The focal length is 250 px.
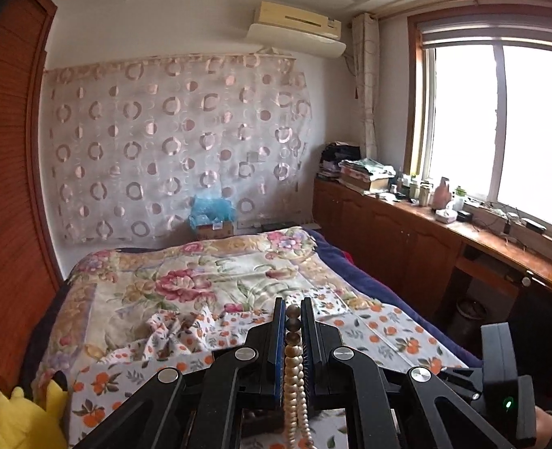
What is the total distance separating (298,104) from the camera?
2.03m

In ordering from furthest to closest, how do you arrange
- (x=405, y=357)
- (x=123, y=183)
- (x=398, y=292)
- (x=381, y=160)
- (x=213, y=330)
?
1. (x=381, y=160)
2. (x=123, y=183)
3. (x=398, y=292)
4. (x=213, y=330)
5. (x=405, y=357)

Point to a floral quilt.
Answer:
[197, 275]

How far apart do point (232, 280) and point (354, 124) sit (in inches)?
73.74

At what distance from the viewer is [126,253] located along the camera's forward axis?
1.22m

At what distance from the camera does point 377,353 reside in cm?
37.9

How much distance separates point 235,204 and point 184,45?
4.798 ft

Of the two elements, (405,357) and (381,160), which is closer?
(405,357)

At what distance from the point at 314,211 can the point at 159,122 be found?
64.06 inches

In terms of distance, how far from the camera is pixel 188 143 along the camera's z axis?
1.82 meters

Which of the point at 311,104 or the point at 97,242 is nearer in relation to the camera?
the point at 97,242

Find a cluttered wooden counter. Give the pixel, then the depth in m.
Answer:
[435, 219], 1.270 m

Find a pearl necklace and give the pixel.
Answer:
(296, 377)

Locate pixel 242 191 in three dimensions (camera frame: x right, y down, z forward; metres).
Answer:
(-0.285, -0.284, 2.128)

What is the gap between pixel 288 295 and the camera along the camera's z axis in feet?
3.20

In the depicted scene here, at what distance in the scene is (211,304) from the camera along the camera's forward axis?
0.93m

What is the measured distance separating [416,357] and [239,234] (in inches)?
69.95

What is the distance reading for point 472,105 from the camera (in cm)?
123.7

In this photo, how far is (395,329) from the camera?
17.14 inches

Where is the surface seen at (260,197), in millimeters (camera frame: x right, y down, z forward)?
(-134, -235, 2184)
